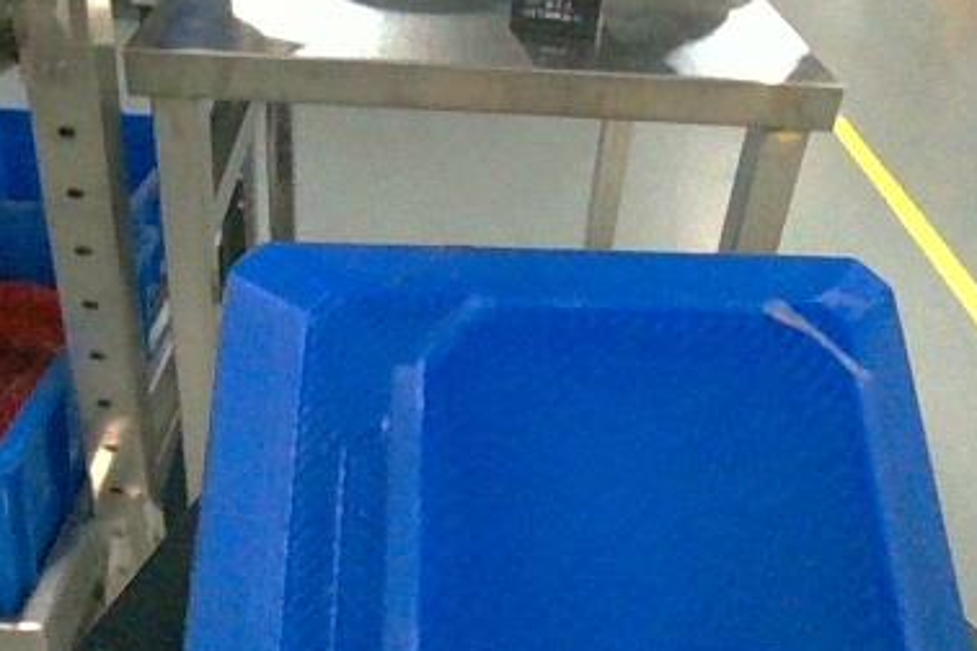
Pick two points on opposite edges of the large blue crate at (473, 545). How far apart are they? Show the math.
Real size ≈ 4.7 cm
Edge pixels: (197, 545), (947, 545)
Apparent size = 947 − 197 = 750 px
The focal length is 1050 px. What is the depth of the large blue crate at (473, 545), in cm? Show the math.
Depth = focal length × real size ÷ apparent size = 1050 × 4.7 ÷ 750 = 6.6 cm
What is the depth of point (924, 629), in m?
0.062
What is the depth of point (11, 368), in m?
1.087
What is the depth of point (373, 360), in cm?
6.4
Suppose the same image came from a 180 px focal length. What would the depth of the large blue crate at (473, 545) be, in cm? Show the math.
Depth = focal length × real size ÷ apparent size = 180 × 4.7 ÷ 750 = 1.1 cm
